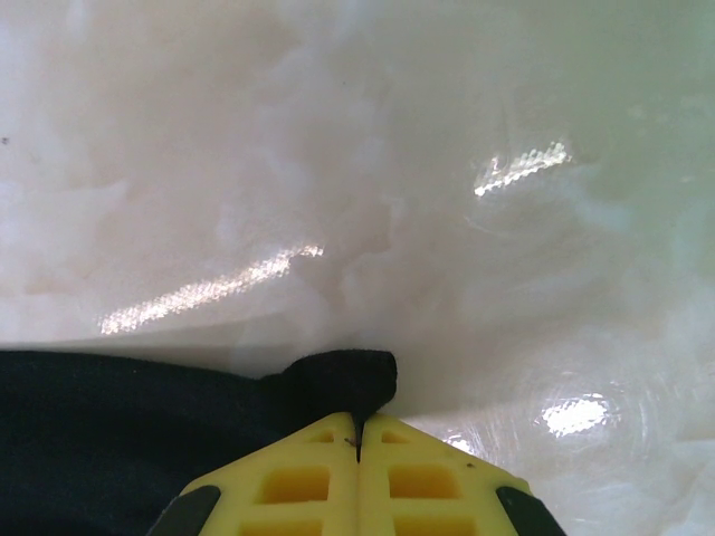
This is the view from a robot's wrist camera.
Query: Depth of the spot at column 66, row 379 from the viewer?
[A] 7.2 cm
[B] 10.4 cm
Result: [B] 10.4 cm
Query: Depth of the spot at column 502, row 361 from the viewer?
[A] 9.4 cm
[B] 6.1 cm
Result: [A] 9.4 cm
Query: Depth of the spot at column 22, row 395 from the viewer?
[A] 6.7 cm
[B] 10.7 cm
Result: [B] 10.7 cm
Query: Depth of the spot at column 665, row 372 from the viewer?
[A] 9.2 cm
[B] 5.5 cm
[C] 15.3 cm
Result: [A] 9.2 cm
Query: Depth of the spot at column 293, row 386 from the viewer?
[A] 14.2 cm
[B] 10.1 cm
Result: [B] 10.1 cm
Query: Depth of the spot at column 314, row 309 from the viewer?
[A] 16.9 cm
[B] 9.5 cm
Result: [B] 9.5 cm
